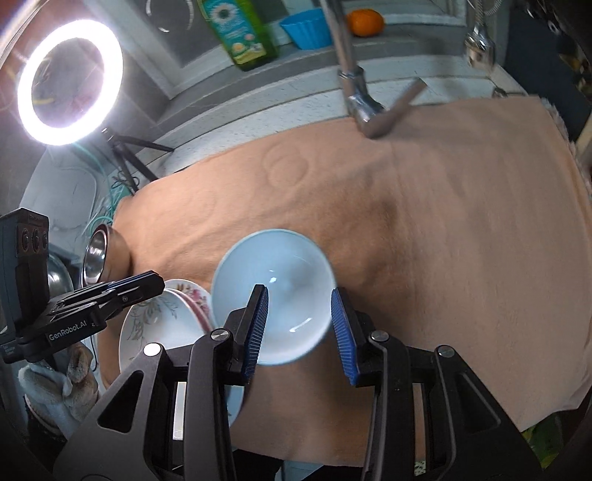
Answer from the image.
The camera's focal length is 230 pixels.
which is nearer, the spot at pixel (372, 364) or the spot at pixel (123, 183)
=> The spot at pixel (372, 364).
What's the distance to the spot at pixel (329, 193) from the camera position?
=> Approx. 24.5 cm.
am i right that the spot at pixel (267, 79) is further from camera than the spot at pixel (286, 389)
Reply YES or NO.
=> YES.
